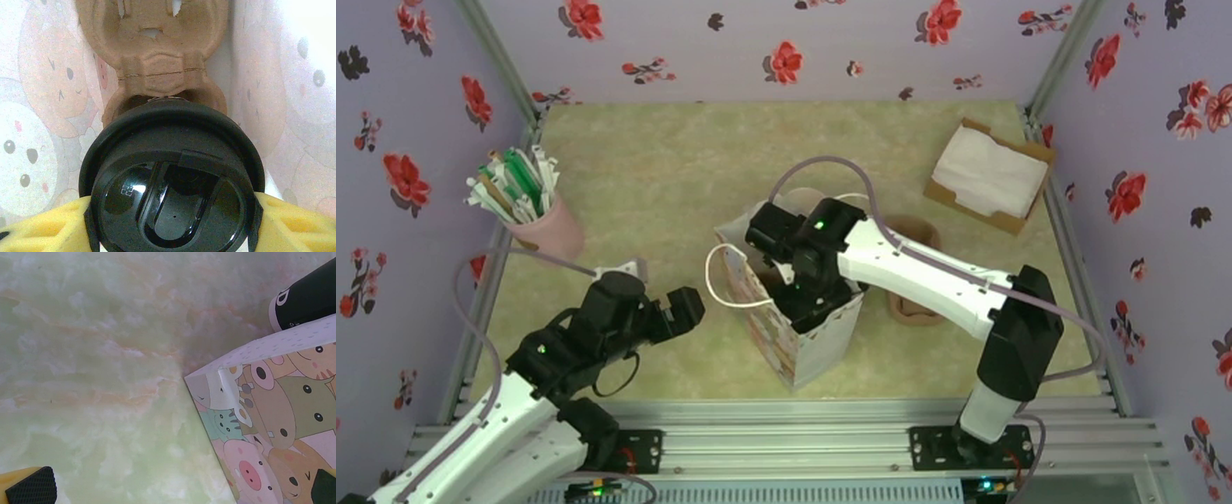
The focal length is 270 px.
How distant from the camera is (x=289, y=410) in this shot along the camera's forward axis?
0.167 metres

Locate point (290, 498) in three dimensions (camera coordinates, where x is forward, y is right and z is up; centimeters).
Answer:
(20.0, 9.5, -9.3)

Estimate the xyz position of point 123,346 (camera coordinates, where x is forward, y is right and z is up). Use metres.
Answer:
(0.234, -0.039, 0.027)

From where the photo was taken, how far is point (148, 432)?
234 mm

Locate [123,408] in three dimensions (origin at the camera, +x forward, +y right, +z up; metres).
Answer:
(0.227, -0.038, -0.026)

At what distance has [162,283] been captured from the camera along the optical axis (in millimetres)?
262

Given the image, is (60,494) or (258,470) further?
(258,470)

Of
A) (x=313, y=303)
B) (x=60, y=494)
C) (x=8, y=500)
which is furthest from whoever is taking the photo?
(x=313, y=303)

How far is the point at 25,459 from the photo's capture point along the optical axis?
0.623 feet

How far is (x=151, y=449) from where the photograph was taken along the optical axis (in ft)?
0.764

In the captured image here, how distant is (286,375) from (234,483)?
14.1 cm

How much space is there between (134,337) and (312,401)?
0.501ft

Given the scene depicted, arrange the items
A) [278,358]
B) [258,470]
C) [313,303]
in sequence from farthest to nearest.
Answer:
[313,303], [258,470], [278,358]

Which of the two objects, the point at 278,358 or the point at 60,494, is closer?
the point at 278,358

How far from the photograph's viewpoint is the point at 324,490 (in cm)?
8.4

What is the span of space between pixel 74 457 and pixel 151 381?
8.8 centimetres

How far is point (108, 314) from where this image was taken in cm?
23.2

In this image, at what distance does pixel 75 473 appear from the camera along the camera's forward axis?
7.99 inches

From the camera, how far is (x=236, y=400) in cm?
20.6

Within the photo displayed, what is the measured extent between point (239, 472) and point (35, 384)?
187 mm

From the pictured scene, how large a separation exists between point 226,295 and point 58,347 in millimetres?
189

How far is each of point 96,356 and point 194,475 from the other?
141 mm

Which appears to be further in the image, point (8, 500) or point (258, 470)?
point (258, 470)
